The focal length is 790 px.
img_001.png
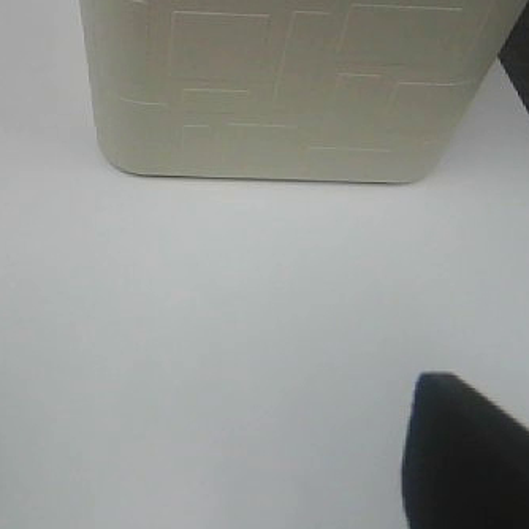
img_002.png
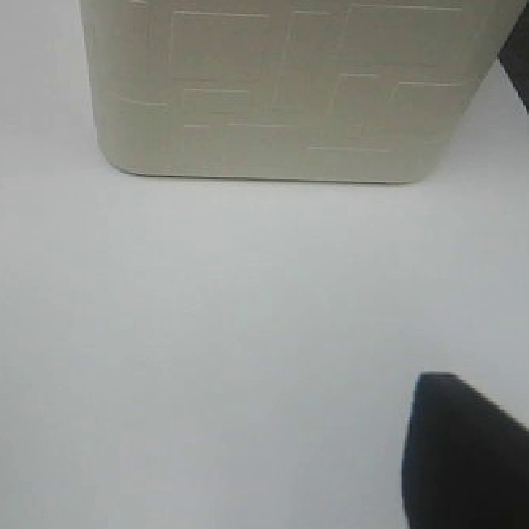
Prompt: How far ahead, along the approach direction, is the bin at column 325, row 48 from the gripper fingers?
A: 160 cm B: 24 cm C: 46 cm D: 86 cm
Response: B

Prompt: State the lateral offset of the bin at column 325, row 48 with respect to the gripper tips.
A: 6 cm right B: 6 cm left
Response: A

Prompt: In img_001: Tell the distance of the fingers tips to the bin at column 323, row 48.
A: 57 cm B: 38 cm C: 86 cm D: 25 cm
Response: D

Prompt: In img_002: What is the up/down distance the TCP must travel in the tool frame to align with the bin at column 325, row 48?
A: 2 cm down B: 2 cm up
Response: B

